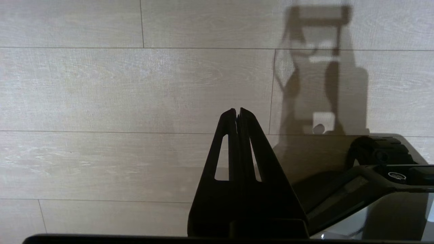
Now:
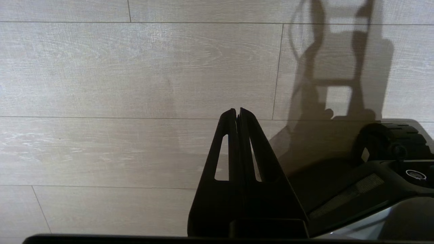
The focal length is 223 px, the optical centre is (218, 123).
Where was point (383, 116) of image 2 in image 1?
[370, 131]
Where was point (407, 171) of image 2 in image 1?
[389, 173]
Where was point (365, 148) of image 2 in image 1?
[355, 159]
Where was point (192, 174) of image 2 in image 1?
[194, 188]
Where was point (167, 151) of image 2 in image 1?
[170, 164]
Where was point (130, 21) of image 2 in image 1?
[143, 46]
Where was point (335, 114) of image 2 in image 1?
[326, 128]
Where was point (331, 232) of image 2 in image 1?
[323, 230]
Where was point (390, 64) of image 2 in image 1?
[371, 84]
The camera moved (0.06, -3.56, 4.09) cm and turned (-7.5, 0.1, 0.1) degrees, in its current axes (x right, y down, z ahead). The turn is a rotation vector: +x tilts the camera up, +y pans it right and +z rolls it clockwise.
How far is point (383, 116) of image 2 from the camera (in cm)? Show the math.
Same point in image 1: (370, 131)
Lens distortion: small
Without the rotation = (370, 131) rotated by (7.5, -0.1, -0.1) degrees = (370, 101)
Disparity in y = 101 − 116 = -15 px
Pixels from centre = 101 − 123 = -22 px
Depth = (focal length × move down − pixels from centre × move ahead) / disparity = (223 × (-3.56) − (-22) × 4.09) / (-15) = (-793.88 − (-89.98)) / (-15) = -703.9 / (-15) = 46.9 cm
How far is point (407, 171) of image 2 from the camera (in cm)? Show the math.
Same point in image 1: (389, 173)
Lens distortion: small
Without the rotation = (389, 173) rotated by (7.5, -0.1, -0.1) degrees = (385, 143)
Disparity in y = 143 − 171 = -28 px
Pixels from centre = 143 − 123 = 20 px
Depth = (focal length × move down − pixels from centre × move ahead) / disparity = (223 × (-3.56) − 20 × 4.09) / (-28) = (-793.88 − 81.8) / (-28) = -875.68 / (-28) = 31.3 cm
